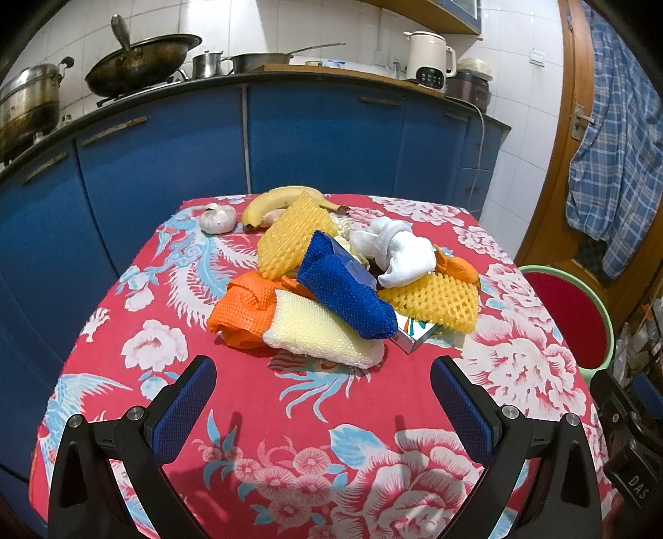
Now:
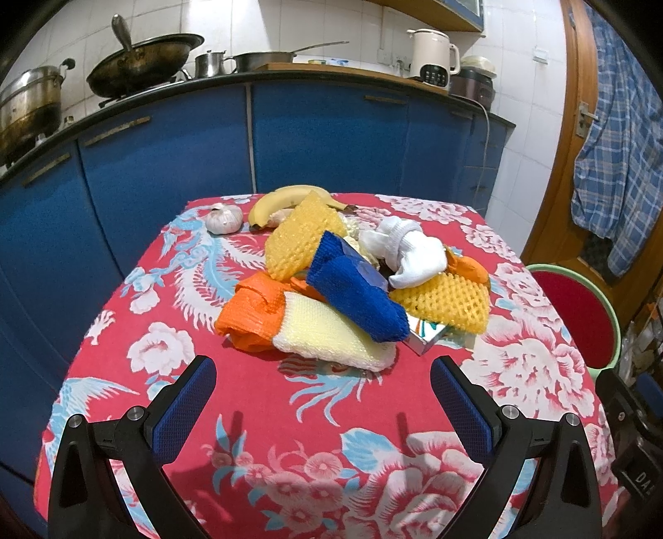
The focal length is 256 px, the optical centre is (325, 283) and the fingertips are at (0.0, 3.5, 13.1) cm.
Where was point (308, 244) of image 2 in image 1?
[299, 244]
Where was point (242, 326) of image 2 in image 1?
[233, 323]
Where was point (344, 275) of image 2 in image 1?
[333, 274]
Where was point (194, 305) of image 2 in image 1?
[188, 303]
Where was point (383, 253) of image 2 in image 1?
[373, 252]
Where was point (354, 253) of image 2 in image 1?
[343, 252]
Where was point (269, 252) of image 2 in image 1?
[261, 252]
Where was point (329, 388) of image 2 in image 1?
[318, 384]
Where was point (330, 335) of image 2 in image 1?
[319, 332]
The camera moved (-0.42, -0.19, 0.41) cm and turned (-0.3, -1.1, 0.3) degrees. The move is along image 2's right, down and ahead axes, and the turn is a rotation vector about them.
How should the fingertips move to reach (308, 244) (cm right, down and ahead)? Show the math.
Match in image 1: (299, 244)
Lens distortion: small
Without the rotation = (299, 244) rotated by (0.3, 1.1, -0.3) degrees = (304, 243)
Disparity in x = 304 - 308 = -4 px, too small to triangulate
Depth by eye: about 21.5 cm
Right of the camera = (x - centre x) * depth / focal length = (308 - 325) * 21.5 / 256 = -1.4 cm
Down from the camera = (y - centre y) * depth / focal length = (244 - 283) * 21.5 / 256 = -3.3 cm
Offset = (right, down, depth) - fingertips = (-1.4, -3.3, 21.5) - (0.0, 3.5, 13.1) = (-1.4, -6.8, 8.4) cm
If I closed now, would that point be between the fingertips? no
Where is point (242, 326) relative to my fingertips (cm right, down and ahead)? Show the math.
Match in image 1: (233, 323)
Lens distortion: small
Without the rotation = (233, 323) rotated by (0.3, 1.1, -0.3) degrees = (239, 322)
Disparity in y = 322 - 326 = -4 px, too small to triangulate
Depth by eye: about 17.2 cm
Right of the camera: about -5.9 cm
Down from the camera: about 3.0 cm
Offset = (right, down, depth) - fingertips = (-5.9, 3.0, 17.2) - (0.0, 3.5, 13.1) = (-5.9, -0.5, 4.1) cm
If I closed now, would that point be between the fingertips? no
